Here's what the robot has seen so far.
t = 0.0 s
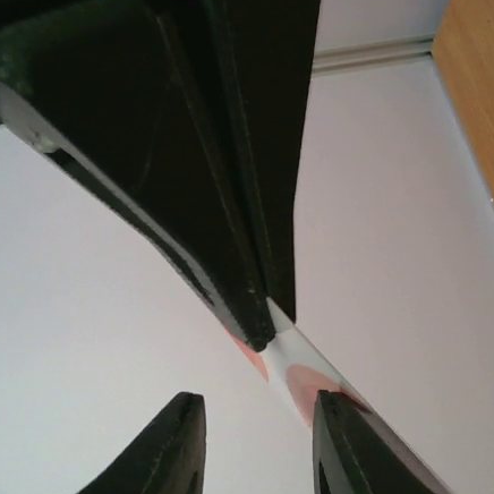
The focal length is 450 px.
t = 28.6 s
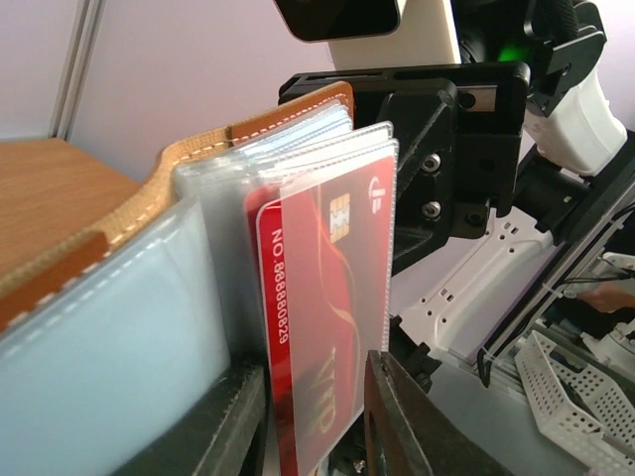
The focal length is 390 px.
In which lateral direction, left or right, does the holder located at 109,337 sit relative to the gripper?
left

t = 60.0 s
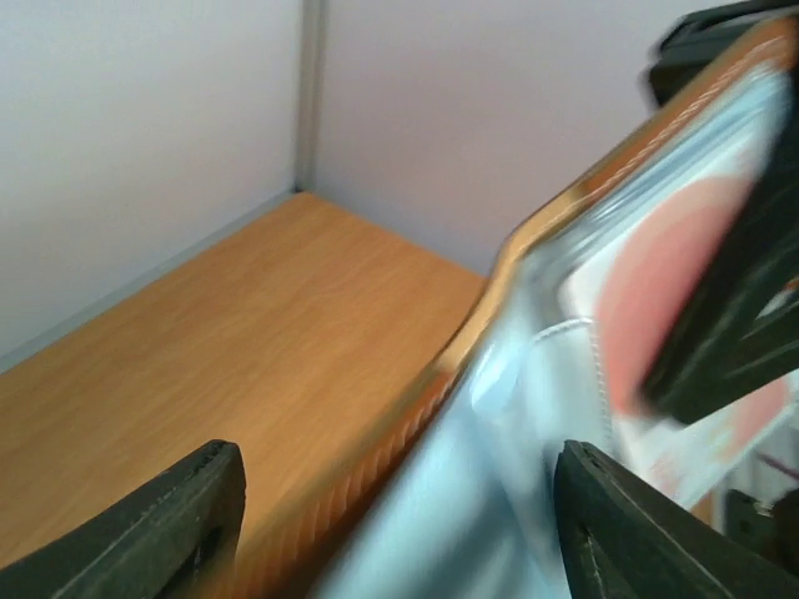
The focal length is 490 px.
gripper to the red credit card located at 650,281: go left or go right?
right

